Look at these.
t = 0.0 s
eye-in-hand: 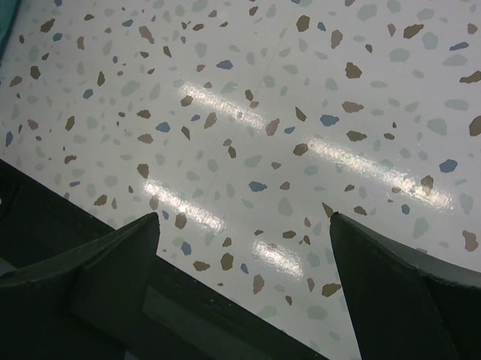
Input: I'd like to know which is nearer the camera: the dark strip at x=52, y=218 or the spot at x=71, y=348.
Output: The spot at x=71, y=348
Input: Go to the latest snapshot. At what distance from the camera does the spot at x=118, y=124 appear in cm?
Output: 36.5 cm
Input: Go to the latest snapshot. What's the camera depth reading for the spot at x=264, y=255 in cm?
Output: 31.4 cm
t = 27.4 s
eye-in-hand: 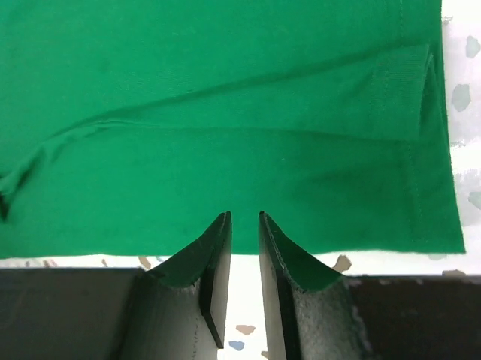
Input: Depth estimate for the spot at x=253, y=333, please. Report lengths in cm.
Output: 24.7 cm
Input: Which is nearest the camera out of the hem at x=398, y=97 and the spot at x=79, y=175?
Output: The hem at x=398, y=97
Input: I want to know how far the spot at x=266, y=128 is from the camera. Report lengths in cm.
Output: 17.0 cm
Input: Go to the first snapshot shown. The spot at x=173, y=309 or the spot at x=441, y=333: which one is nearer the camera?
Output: The spot at x=441, y=333
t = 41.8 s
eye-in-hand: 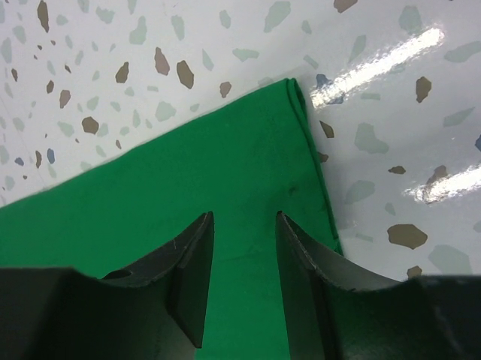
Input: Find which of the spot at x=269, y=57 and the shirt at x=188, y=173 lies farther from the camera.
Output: The shirt at x=188, y=173
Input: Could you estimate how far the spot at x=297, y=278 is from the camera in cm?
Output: 8.9 cm
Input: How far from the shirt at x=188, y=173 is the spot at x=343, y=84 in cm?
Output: 12.7 cm
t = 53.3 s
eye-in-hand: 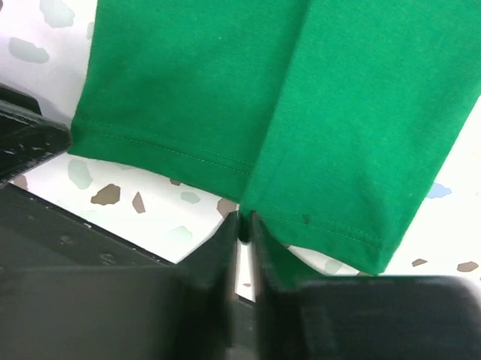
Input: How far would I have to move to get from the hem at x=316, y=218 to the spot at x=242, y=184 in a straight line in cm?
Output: 4.7 cm
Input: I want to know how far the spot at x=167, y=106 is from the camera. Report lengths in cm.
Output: 15.8 cm
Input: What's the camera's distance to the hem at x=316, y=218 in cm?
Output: 17.1 cm
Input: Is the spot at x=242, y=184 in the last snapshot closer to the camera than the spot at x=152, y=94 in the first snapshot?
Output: Yes
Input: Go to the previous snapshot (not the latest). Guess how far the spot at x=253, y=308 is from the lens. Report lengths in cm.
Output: 23.2 cm
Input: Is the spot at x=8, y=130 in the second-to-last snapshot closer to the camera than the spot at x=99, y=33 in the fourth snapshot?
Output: No
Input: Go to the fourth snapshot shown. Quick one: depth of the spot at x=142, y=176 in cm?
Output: 17.5 cm
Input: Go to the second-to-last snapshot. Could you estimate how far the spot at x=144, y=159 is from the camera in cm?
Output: 24.3 cm
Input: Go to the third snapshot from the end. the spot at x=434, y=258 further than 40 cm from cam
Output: No
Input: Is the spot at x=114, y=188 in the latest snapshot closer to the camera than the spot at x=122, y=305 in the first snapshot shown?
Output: No
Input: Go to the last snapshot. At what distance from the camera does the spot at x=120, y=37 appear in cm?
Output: 14.6 cm
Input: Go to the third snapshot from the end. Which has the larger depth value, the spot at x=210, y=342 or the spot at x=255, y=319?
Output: The spot at x=255, y=319
